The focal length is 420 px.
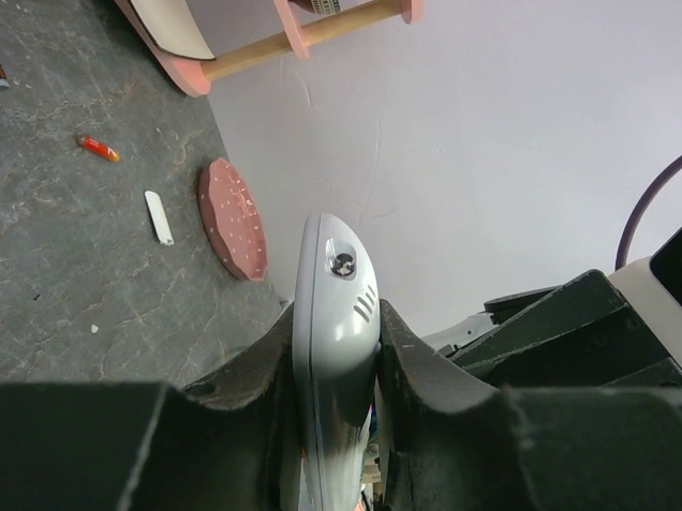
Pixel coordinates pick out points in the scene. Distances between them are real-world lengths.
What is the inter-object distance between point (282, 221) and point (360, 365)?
732 mm

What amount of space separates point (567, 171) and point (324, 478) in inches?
31.83

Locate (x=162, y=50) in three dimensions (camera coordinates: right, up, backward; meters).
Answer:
(-0.206, 0.236, -0.484)

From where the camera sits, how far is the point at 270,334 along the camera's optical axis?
11.0cm

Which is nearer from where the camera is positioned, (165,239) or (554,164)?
(165,239)

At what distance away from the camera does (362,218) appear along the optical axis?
805 millimetres

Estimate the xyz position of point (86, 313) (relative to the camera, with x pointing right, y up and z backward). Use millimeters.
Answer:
(-192, -44, -317)

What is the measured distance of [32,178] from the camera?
0.305 metres

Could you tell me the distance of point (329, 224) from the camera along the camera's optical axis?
0.104 meters

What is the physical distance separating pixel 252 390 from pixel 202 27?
81.1cm

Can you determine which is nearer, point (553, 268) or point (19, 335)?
point (19, 335)

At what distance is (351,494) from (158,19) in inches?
22.61

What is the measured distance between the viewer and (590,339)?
188 millimetres

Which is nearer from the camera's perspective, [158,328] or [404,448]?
[404,448]

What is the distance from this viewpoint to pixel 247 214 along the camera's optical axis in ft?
2.348

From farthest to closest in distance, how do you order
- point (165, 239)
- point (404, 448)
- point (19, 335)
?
point (165, 239) > point (19, 335) > point (404, 448)

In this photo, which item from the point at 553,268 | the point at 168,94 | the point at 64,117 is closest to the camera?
the point at 64,117

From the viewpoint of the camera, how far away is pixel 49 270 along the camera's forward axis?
0.296 m

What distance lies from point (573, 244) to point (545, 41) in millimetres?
371

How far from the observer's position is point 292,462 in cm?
9.7

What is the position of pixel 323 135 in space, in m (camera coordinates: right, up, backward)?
(-0.032, 0.219, -0.768)

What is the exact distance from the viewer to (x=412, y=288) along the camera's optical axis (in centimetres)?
83.9

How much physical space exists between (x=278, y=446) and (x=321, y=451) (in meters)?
0.023
